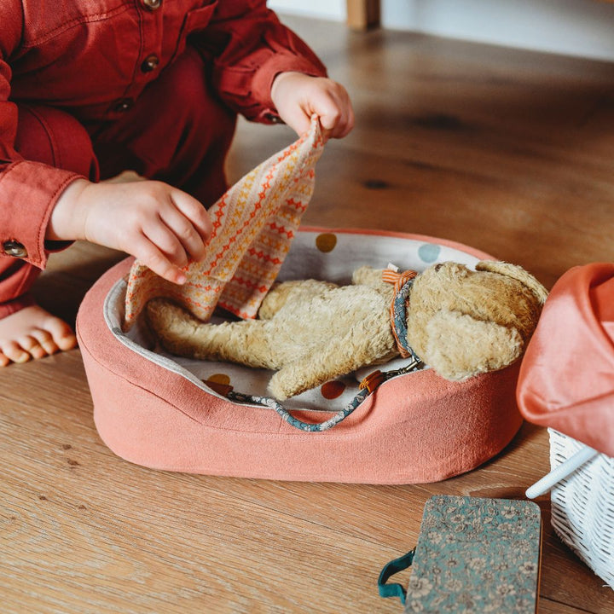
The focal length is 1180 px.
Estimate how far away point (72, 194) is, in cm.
82.4
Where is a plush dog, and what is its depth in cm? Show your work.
Location: (365, 329)
Edge pixels: (164, 343), (539, 309)
Apparent size = √((539 - 164)² + (343 - 309)²) = 377 px
True size ≈ 26.4 cm
Distance from the camera = focal length × true size / apparent size = 1180 × 26.4 / 377 = 82.6 cm
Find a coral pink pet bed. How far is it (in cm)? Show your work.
Location: (257, 437)
Edge pixels: (90, 382), (513, 402)
Apparent size = √((513 - 90)² + (402 - 382)²) = 423 px
True size ≈ 29.5 cm
Distance from the camera = focal length × true size / apparent size = 1180 × 29.5 / 423 = 82.3 cm
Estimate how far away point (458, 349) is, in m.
0.754
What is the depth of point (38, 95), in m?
0.946
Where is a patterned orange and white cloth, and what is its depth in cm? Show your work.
Location: (240, 239)
Edge pixels: (128, 327), (322, 141)
Apparent size = √((322 - 128)² + (327 - 141)²) = 269 px
True size ≈ 20.4 cm
Distance from the camera = focal length × true size / apparent size = 1180 × 20.4 / 269 = 89.5 cm
